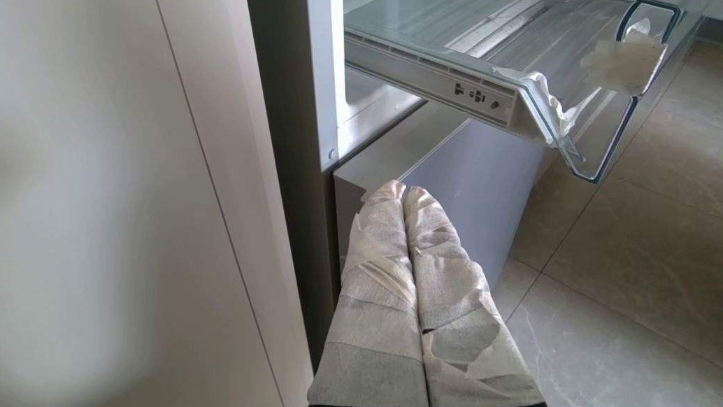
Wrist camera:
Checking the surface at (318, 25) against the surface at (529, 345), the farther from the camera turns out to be the surface at (529, 345).
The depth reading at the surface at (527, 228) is 5 feet.
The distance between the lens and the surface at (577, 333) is 4 feet.
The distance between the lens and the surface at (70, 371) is 1 foot.
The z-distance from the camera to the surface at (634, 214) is 5 feet.
